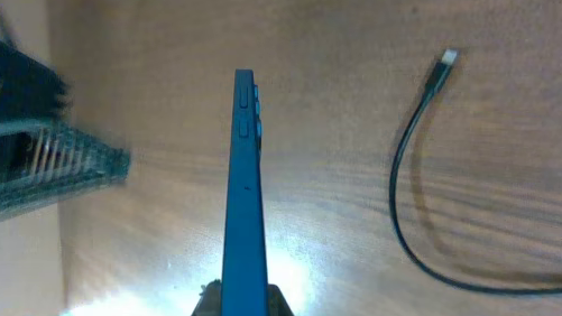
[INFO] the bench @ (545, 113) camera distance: 20cm
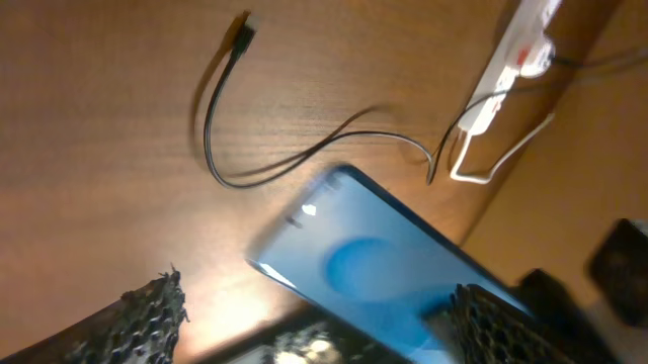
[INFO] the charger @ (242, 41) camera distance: 23cm
